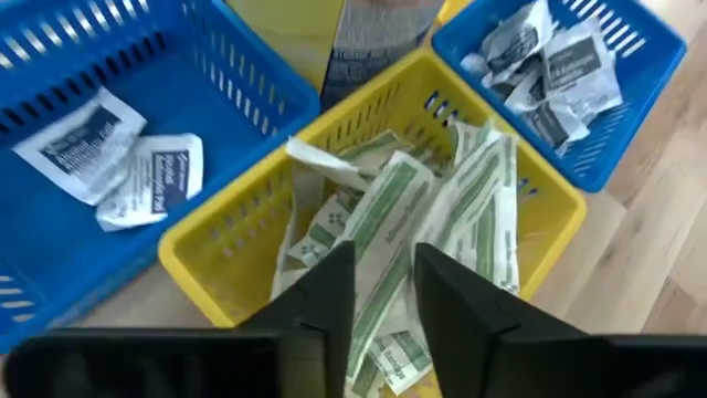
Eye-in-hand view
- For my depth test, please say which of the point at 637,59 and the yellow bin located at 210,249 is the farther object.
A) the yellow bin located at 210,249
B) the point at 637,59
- B
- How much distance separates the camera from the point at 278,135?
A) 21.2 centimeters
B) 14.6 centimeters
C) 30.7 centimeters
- B
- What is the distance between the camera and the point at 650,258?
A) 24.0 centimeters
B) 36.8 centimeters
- A
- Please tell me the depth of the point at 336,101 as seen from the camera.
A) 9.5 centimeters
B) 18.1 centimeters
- B
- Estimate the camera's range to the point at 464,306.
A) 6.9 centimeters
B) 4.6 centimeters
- A
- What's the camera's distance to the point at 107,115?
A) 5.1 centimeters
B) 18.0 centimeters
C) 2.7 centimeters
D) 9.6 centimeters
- B
